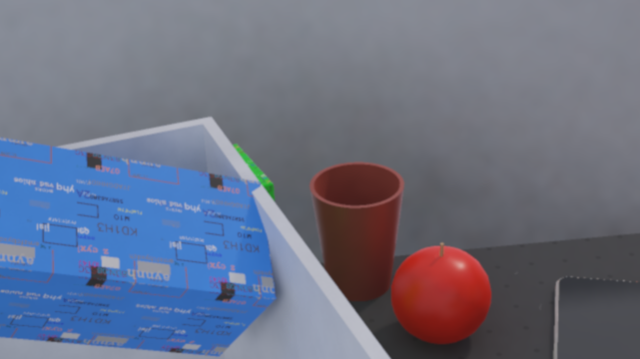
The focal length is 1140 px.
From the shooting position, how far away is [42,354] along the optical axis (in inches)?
26.63

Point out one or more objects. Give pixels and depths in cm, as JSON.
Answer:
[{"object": "phone", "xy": [609, 351], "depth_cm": 79.3}, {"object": "cup", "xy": [357, 228], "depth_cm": 83.1}]

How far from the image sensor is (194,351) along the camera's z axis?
0.58 metres

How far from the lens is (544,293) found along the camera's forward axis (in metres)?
0.87

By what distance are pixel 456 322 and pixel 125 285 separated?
33.2cm

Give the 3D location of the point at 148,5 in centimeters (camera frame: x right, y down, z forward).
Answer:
(-16.2, -16.4, 107.6)

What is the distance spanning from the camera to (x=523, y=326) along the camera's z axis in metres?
0.84

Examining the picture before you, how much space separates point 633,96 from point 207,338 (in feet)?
2.43

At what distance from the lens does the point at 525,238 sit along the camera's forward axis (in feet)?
4.11

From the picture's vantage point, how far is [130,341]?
1.849ft

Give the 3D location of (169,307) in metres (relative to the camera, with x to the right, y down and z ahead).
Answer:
(-0.071, 0.061, 0.539)

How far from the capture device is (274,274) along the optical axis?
56.9 centimetres

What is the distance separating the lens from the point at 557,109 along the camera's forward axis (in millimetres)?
1180
